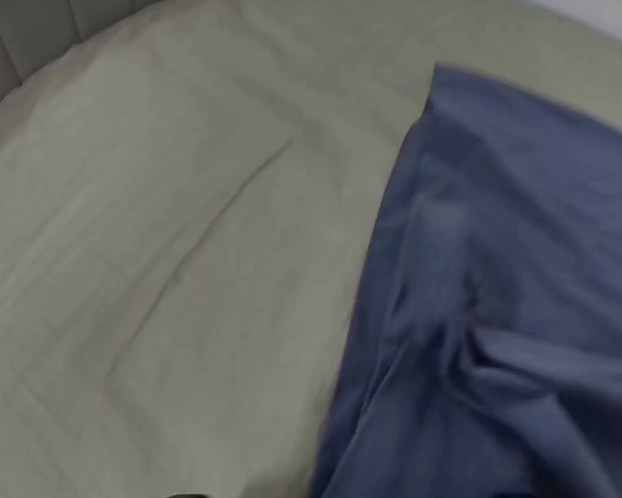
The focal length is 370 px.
depth reading for pixel column 279, row 65	31 centimeters.
depth reading for pixel column 553, row 391	12 centimeters.
depth reading for pixel column 366, row 322	14 centimeters.
depth reading for pixel column 396, row 127	23 centimeters.
depth reading for pixel column 483, row 391	12 centimeters.
